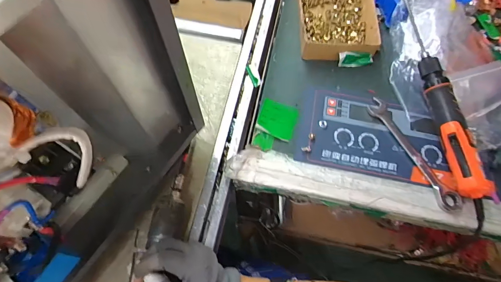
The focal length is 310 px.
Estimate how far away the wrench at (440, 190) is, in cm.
49.3
